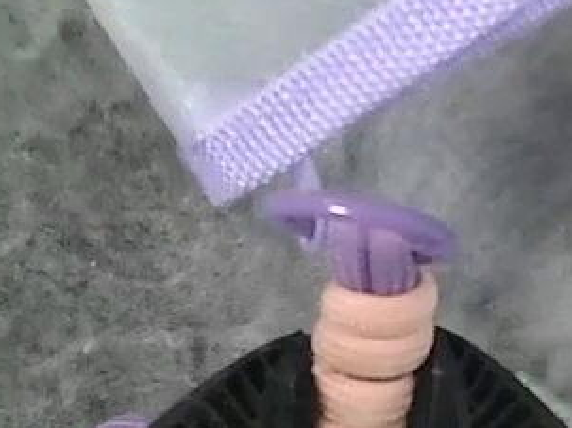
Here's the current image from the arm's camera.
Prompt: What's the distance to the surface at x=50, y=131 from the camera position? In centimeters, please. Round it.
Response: 18 centimeters

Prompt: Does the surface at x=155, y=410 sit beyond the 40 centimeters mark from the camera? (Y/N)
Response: N

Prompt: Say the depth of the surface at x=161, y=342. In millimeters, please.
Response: 190 millimeters

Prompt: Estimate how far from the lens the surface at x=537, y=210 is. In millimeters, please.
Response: 167 millimeters

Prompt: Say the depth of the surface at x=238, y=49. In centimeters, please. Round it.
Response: 17 centimeters

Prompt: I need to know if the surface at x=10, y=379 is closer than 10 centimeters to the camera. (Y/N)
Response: N

